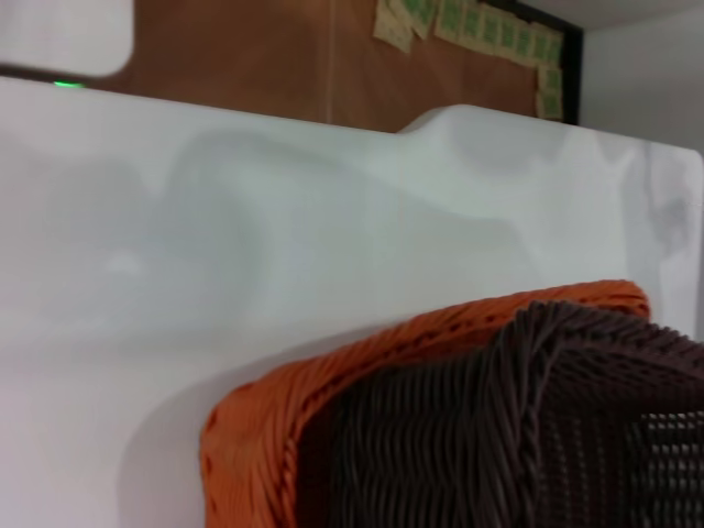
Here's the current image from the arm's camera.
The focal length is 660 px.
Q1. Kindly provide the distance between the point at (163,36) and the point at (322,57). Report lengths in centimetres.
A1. 31.5 cm

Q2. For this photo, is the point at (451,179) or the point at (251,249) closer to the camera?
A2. the point at (251,249)

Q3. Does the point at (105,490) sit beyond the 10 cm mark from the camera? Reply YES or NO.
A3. YES

